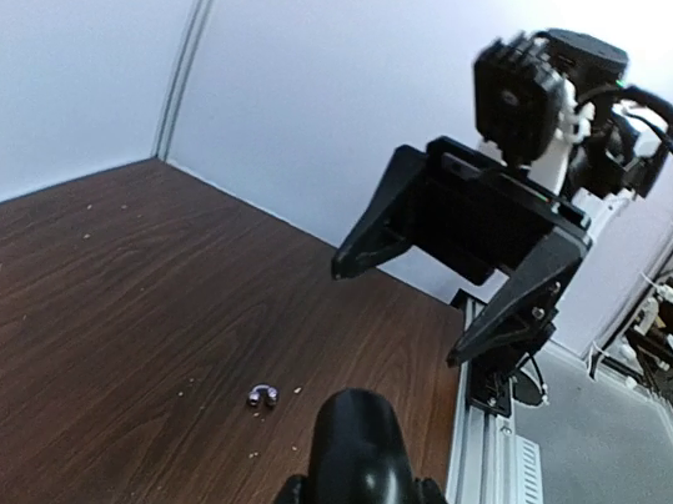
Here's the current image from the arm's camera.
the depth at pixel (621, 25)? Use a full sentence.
Relative to the camera, pixel (621, 25) sits at a depth of 530 mm.
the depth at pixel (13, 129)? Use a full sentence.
Relative to the camera, pixel (13, 129) sits at a depth of 485 mm.
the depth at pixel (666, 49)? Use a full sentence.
Relative to the camera, pixel (666, 49) sits at a depth of 509 mm.
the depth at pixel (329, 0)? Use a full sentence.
Relative to the camera, pixel (329, 0) sits at a depth of 682 mm.
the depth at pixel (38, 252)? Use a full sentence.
Relative to the camera, pixel (38, 252) sits at a depth of 444 mm.
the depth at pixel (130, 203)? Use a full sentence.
Relative to the camera, pixel (130, 203) sits at a depth of 628 mm.
